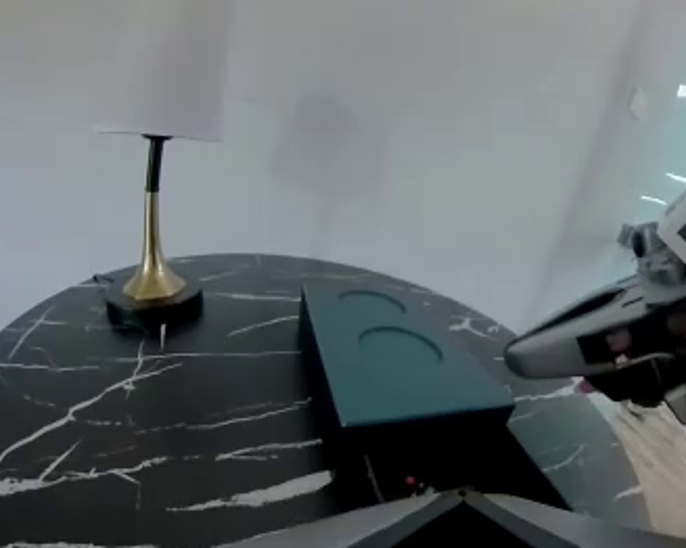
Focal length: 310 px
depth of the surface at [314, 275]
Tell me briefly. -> Close to 63.3 cm.
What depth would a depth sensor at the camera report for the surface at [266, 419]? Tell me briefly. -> Its depth is about 26.9 cm.
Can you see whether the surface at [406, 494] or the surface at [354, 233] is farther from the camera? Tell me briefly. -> The surface at [354, 233] is the farther one.
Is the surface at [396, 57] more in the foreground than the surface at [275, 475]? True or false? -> false
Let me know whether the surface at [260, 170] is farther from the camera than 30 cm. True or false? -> true
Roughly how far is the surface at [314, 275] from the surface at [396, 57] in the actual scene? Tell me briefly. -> Looks like 47.3 cm.
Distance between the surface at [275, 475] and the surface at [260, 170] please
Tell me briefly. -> 57.0 cm
